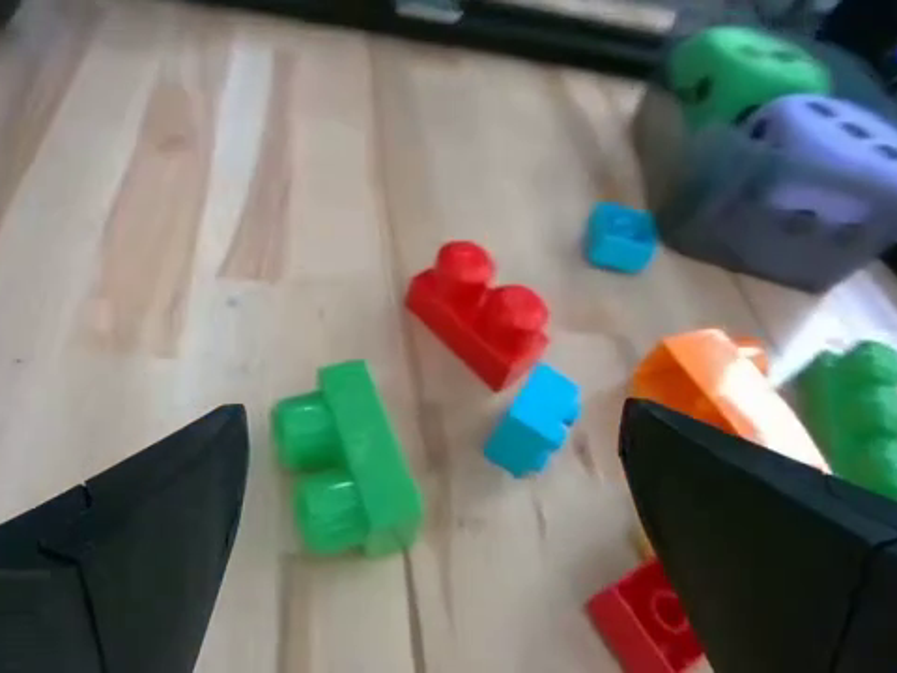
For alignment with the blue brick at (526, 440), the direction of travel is right.
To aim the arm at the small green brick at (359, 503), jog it 21 millimetres left and 67 millimetres down.
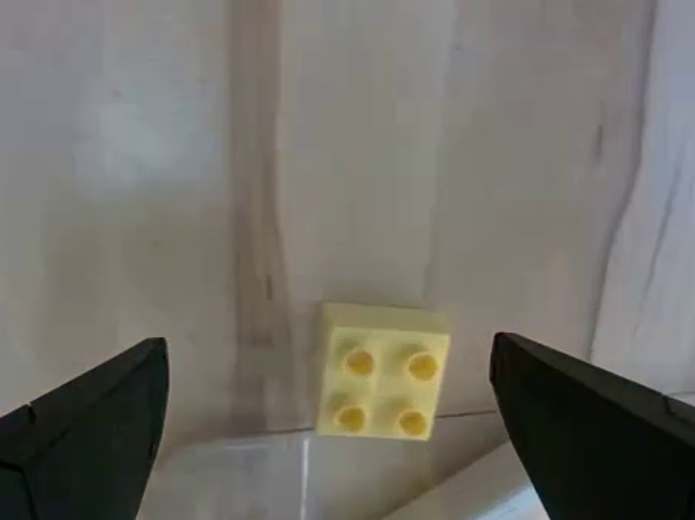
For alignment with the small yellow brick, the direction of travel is right.
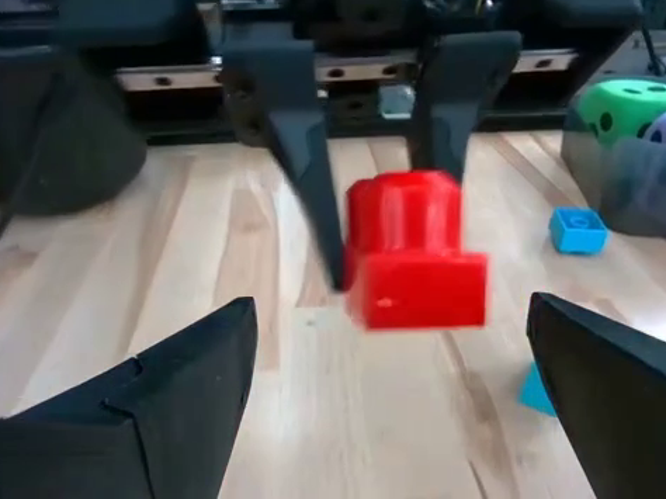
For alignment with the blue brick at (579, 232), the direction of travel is right.
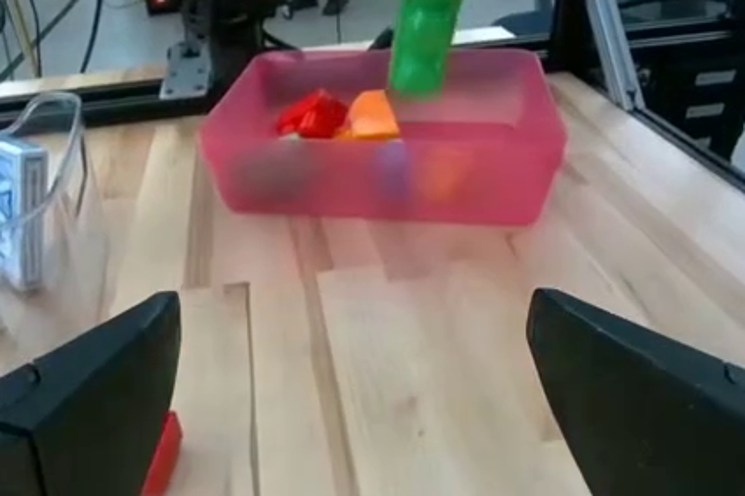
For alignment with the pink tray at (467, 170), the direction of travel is right.
